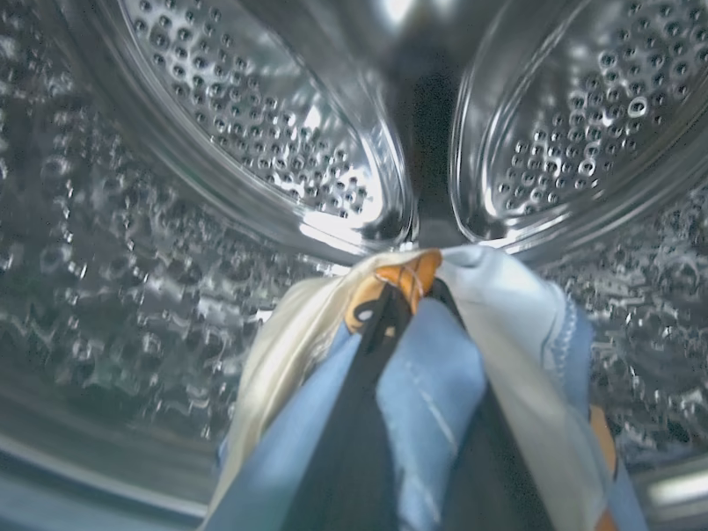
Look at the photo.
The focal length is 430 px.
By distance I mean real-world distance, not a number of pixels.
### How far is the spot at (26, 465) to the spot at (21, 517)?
roughly 0.7 inches

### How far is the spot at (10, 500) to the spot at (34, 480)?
roughly 0.3 inches

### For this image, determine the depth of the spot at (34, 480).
roughly 6.8 inches

